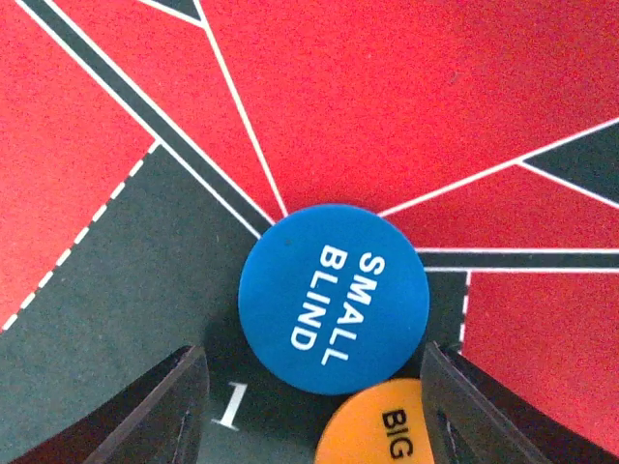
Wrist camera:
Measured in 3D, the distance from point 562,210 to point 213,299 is 0.094 metres.
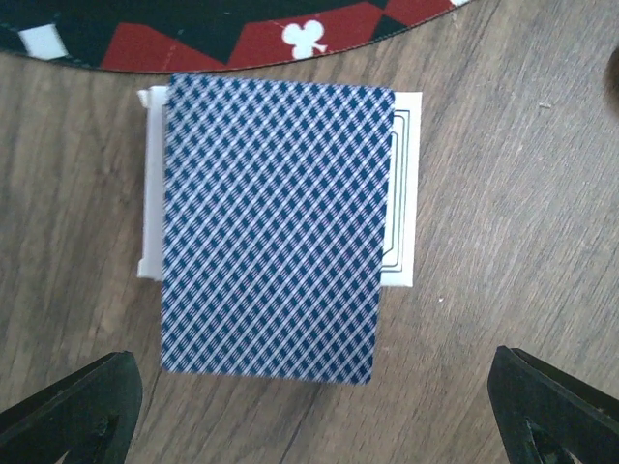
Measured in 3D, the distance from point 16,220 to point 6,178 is 0.016 metres.
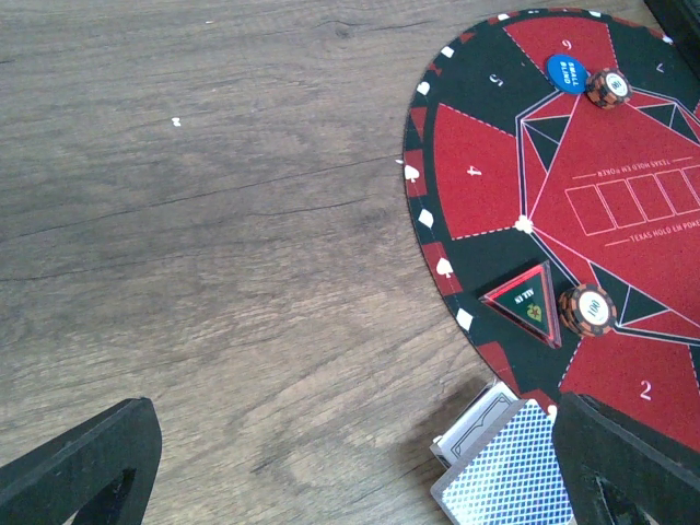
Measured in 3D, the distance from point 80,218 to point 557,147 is 0.399 metres.
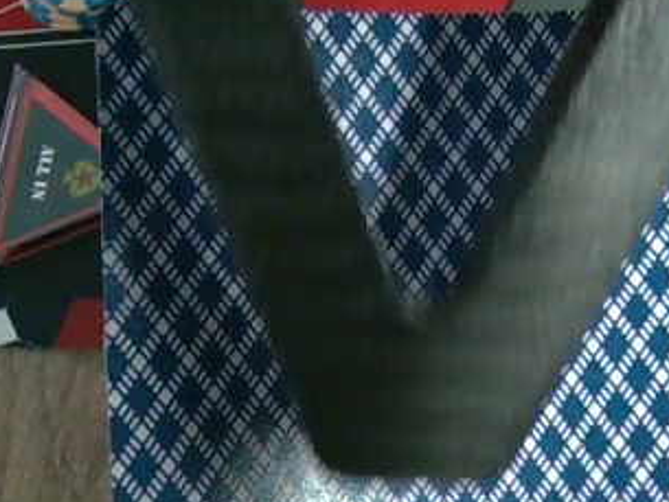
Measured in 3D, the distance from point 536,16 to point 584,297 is 0.032 metres.
